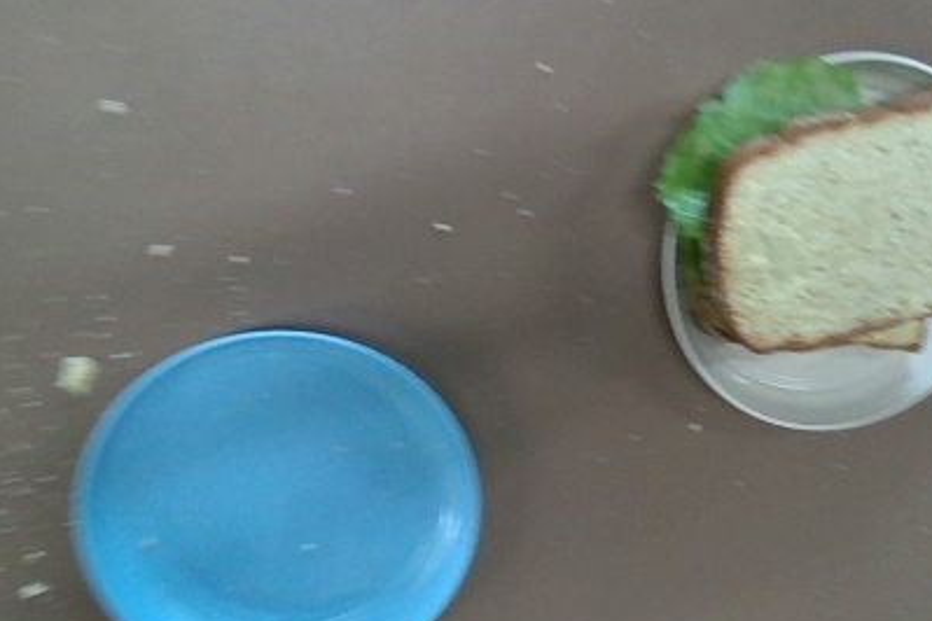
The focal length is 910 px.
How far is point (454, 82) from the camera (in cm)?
43.8
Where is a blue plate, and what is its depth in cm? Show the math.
Position in the image: (279, 486)
Edges: (75, 507), (480, 507)
Apparent size = 480 − 75 = 405 px
Actual size ≈ 20.1 cm
Distance from the camera = focal length × actual size / apparent size = 910 × 20.1 / 405 = 45.2 cm
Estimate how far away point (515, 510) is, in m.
0.503
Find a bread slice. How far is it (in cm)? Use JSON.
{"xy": [844, 234], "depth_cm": 43.3}
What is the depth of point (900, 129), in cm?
42.4
